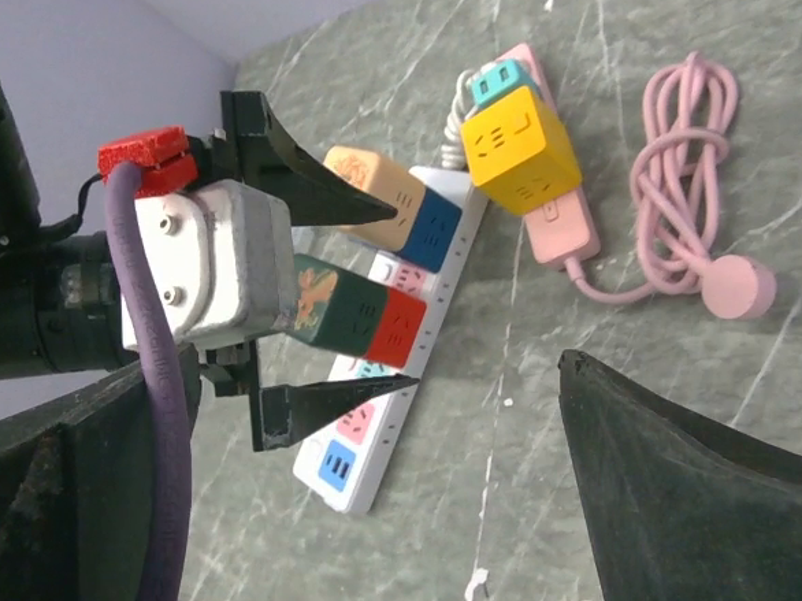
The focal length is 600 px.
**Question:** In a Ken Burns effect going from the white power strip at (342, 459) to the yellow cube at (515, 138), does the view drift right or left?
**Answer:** right

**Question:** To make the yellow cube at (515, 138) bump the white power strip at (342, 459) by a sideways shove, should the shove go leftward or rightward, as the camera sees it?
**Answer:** leftward

